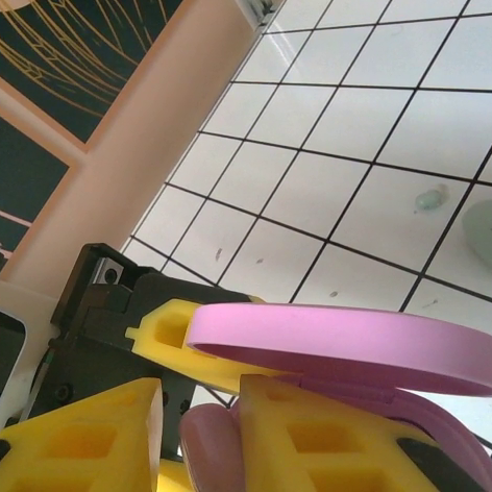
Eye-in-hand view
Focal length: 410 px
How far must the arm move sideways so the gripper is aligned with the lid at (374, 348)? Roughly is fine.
Estimate: 0.03 metres right.
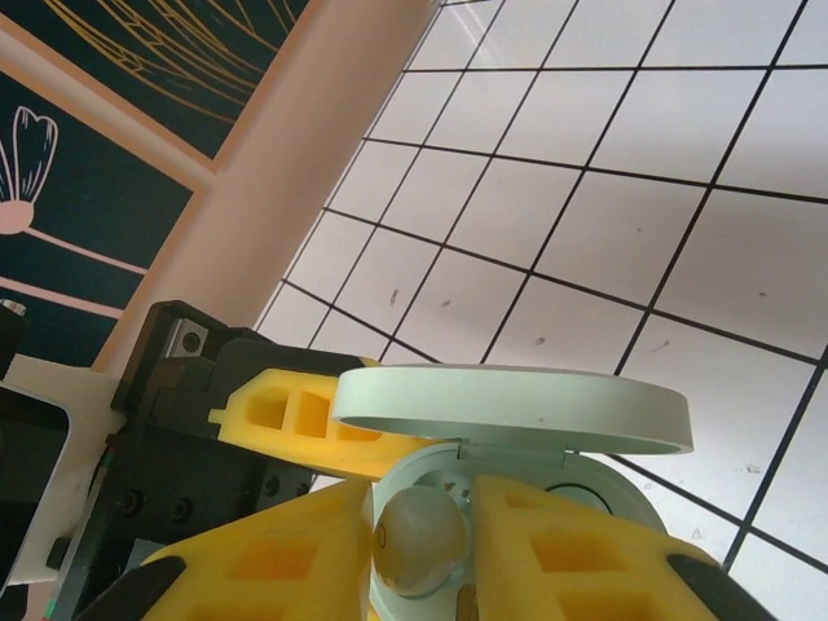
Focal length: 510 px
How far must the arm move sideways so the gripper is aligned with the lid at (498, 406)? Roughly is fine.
Estimate: 0.01 metres right.
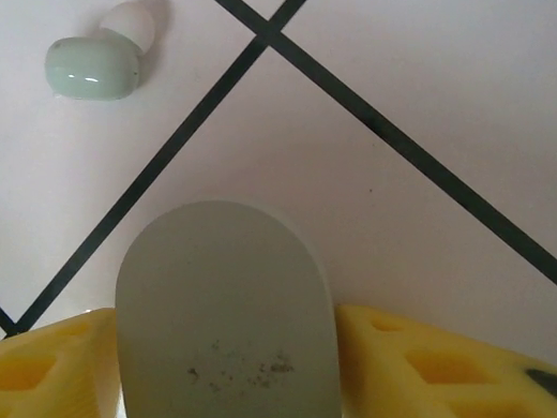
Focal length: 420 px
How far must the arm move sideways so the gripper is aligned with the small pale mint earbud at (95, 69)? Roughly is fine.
Estimate: 0.03 metres left.
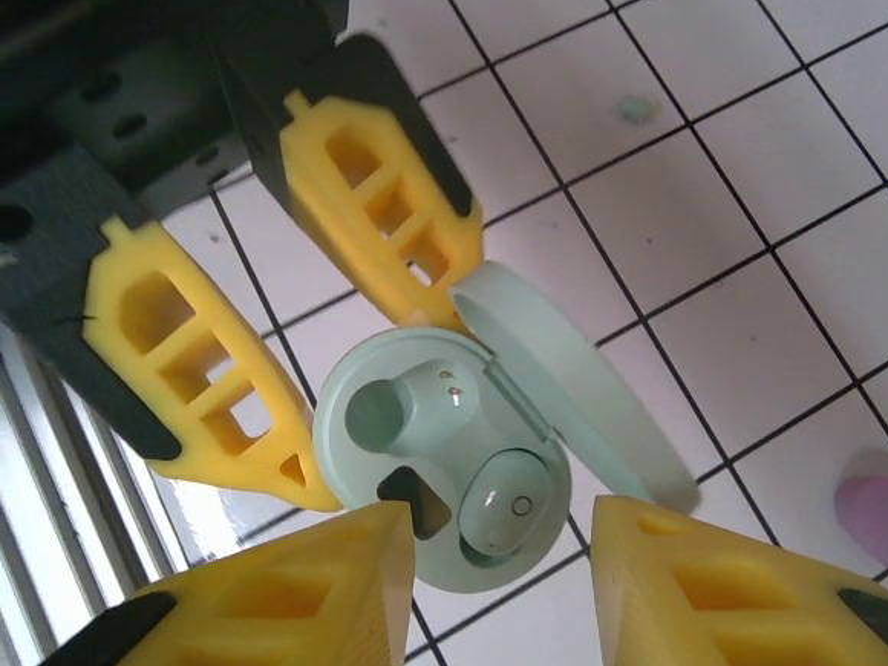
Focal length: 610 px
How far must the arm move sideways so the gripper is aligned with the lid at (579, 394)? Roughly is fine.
Estimate: 0.01 metres right.
